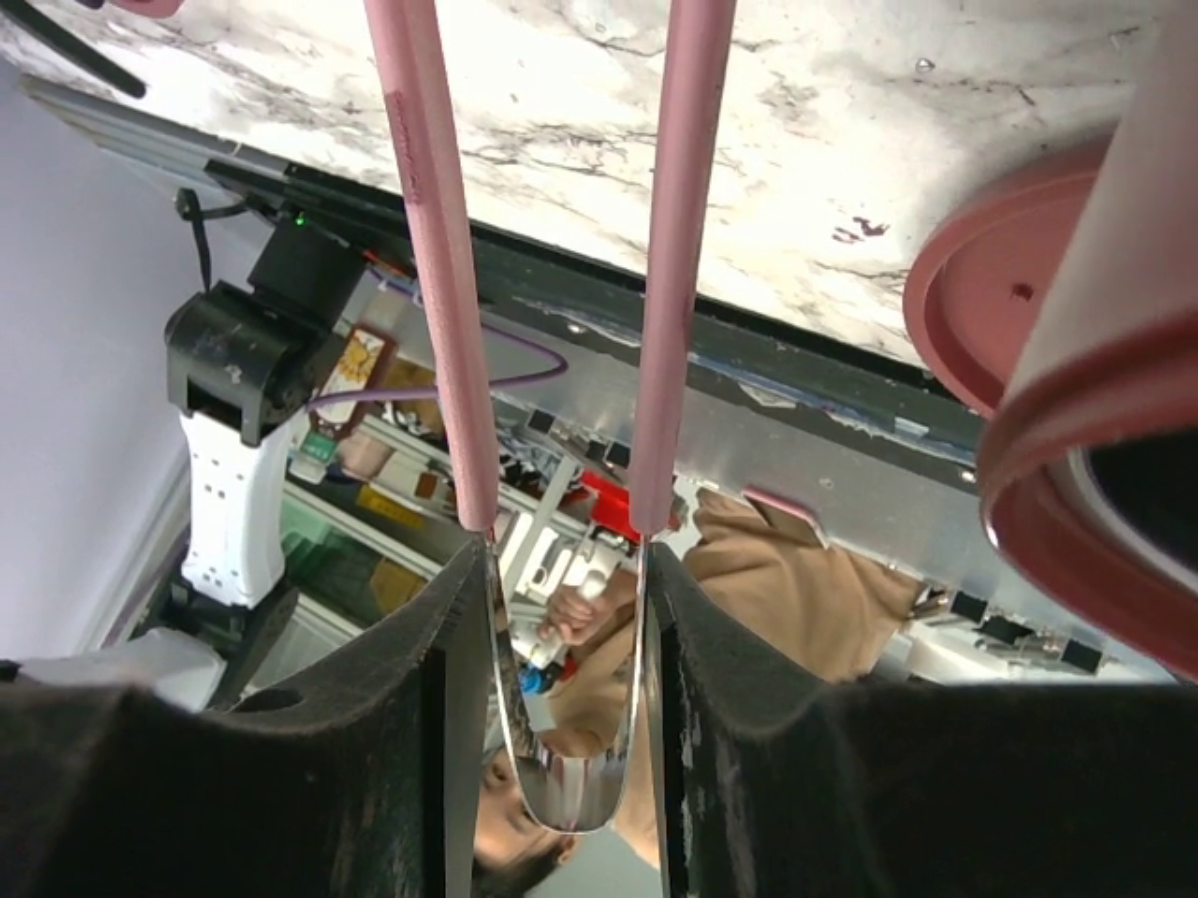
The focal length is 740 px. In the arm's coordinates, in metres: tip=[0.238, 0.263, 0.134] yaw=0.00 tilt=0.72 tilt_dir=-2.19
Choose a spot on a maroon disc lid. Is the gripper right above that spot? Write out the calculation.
Maroon disc lid: pixel (979, 279)
Where the gripper would land: (816, 59)
Offset right in the image ≈ 0.065 m
Offset up in the image ≈ -0.042 m
Image right, in the arm's axes = (cos(yaw), sin(yaw)) = (cos(0.00), sin(0.00)) = (1.000, 0.000)
Image up, in the arm's axes = (-sin(yaw), cos(yaw)) = (0.000, 1.000)
Move = offset right × image right + offset up × image up = 0.065 × (1.000, 0.000) + (-0.042) × (0.000, 1.000) = (0.065, -0.042) m
New position = tip + move = (0.238, 0.263) + (0.065, -0.042) = (0.303, 0.221) m
Length of the move = √(0.065² + (-0.042)²) = 0.077 m
Lined up (within 0.02 m)? 0.077 ≥ 0.02, so no
